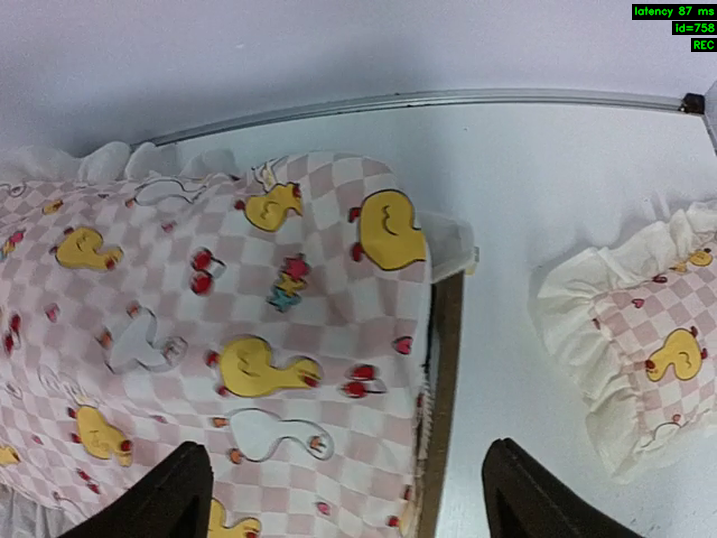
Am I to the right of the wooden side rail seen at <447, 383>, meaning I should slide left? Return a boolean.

false

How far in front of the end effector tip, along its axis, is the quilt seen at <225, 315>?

3.5 inches

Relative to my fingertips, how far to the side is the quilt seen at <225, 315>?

left 2.3 inches

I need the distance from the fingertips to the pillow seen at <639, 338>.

9.7 inches

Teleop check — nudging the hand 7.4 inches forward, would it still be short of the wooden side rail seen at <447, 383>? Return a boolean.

false

